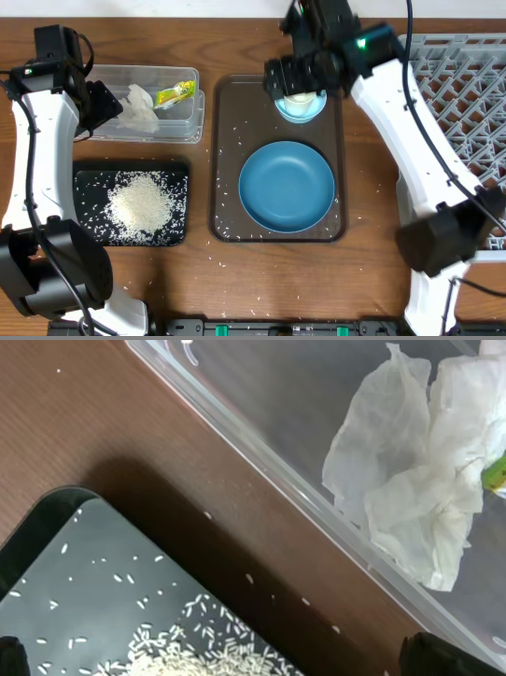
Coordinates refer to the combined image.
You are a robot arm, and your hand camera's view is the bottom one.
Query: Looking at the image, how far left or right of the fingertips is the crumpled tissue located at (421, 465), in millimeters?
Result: Right by 110 millimeters.
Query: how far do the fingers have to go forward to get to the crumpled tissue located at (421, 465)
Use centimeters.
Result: 14 centimeters.
